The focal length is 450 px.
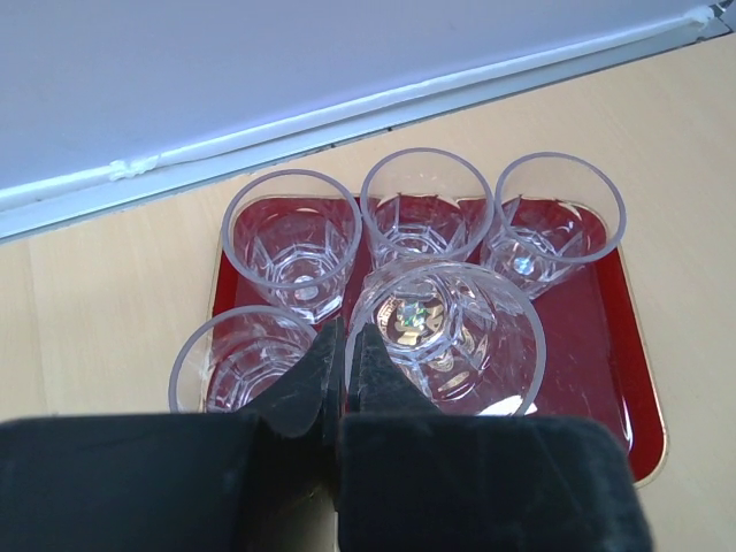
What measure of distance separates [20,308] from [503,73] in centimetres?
37.9

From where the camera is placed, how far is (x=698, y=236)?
29.6 cm

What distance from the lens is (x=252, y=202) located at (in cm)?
26.5

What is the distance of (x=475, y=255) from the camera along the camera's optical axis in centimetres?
28.0

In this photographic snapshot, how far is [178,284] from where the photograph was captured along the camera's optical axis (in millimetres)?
270

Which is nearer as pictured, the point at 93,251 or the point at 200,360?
the point at 200,360

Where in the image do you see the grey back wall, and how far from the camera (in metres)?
(334, 52), 0.301 metres

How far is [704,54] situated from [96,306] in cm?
49.7

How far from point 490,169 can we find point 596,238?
8.5cm

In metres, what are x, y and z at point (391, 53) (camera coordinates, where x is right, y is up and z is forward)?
(0.015, 0.164, 0.321)

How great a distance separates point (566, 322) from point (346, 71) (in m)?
0.226

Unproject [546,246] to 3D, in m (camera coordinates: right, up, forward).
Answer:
(0.107, 0.022, 0.274)

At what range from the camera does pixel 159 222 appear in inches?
11.35

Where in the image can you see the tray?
(604, 368)

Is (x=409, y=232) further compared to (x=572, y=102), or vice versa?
(x=572, y=102)

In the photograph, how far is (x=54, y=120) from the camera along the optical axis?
0.876 feet

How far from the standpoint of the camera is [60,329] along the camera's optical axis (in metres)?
0.256

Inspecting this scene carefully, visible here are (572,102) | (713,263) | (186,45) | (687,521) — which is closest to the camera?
(687,521)

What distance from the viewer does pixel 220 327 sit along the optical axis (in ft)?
0.807
